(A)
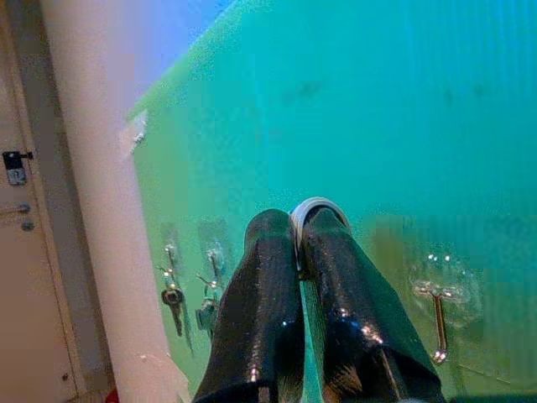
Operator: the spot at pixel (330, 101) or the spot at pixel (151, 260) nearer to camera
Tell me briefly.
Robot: The spot at pixel (330, 101) is closest.
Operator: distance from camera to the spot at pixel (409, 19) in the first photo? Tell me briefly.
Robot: Depth: 114 millimetres.
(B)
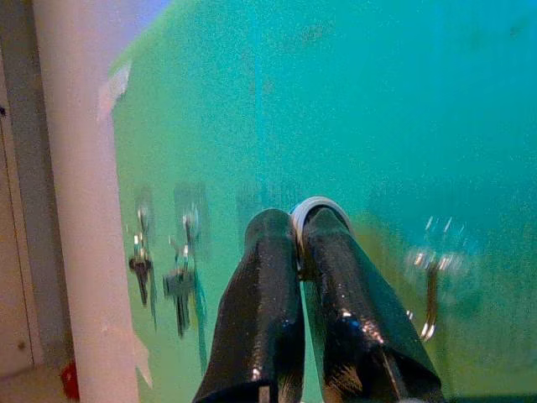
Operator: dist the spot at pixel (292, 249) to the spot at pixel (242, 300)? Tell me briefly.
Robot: About 20 millimetres apart.
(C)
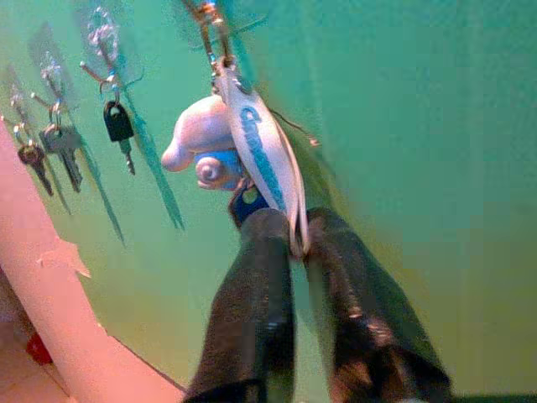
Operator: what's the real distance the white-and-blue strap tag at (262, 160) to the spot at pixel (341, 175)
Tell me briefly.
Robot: About 33 millimetres.
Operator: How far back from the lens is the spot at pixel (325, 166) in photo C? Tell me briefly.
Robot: 126 millimetres, roughly.
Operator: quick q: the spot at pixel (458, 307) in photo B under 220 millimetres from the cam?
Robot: yes
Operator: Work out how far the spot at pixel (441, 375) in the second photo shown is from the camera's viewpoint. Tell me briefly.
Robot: I'd estimate 115 millimetres.
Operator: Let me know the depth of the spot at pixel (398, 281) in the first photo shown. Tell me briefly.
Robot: That's 135 millimetres.
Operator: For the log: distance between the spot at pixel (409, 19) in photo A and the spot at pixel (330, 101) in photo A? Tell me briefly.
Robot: Roughly 43 millimetres in a straight line.
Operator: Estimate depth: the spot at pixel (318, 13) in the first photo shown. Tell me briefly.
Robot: I'd estimate 144 millimetres.
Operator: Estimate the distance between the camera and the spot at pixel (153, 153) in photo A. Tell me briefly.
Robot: Estimated at 357 millimetres.
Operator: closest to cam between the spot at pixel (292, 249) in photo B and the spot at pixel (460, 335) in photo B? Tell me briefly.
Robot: That's the spot at pixel (292, 249) in photo B.
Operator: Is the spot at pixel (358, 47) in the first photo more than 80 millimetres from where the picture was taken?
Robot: yes
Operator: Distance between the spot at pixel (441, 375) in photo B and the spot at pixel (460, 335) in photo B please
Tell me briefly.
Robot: Around 17 millimetres.
